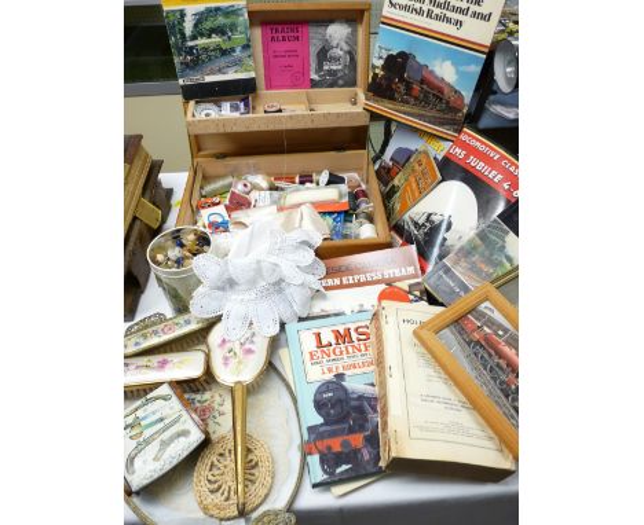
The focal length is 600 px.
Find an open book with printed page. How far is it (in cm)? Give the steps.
Location: (424, 401)
Opposite edges: (376, 311), (460, 463)
Apparent span = √((460 - 376)² + (463 - 311)²) = 174 px
Real span ≈ 19.7 cm
Distance from the camera = focal length × real span / apparent span = 600 × 19.7 / 174 = 67.9 cm
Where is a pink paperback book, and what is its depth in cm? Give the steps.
Location: (285, 55)
Opposite edges: (282, 24), (289, 88)
Apparent span = √((289 - 282)² + (88 - 24)²) = 64 px
Real span ≈ 12.2 cm
Distance from the camera = focal length × real span / apparent span = 600 × 12.2 / 64 = 114.4 cm
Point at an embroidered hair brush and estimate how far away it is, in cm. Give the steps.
Location: (238, 377)
Opposite edges: (220, 323), (241, 514)
Apparent span = √((241 - 220)² + (514 - 323)²) = 192 px
Real span ≈ 25.2 cm
Distance from the camera = focal length × real span / apparent span = 600 × 25.2 / 192 = 78.8 cm
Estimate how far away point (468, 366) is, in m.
0.693
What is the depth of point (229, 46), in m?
1.066
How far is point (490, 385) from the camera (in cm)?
67.8
